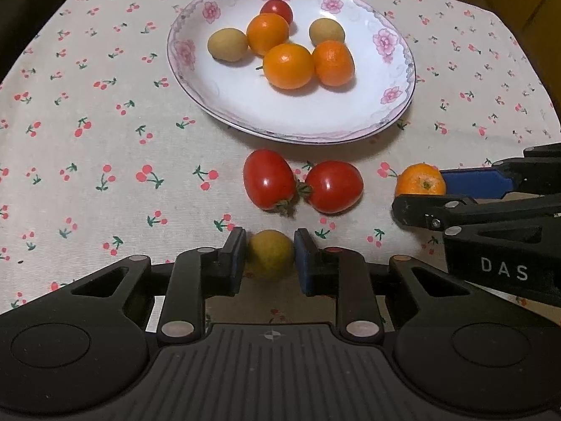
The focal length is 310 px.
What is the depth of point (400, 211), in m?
0.17
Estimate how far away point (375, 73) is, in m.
0.23
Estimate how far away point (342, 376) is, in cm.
4.7
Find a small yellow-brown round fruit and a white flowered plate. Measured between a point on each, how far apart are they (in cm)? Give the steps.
Small yellow-brown round fruit: at (269, 246), depth ≈ 14.6 cm
White flowered plate: at (231, 116), depth ≈ 18.6 cm
Difference in the image plane ≈ 7.1 cm
Depth difference = 18.6 − 14.6 = 4.0 cm
Straight-line distance = √(difference in the image plane² + depth difference²) = √(7.1² + 4.0²) = 8.1 cm
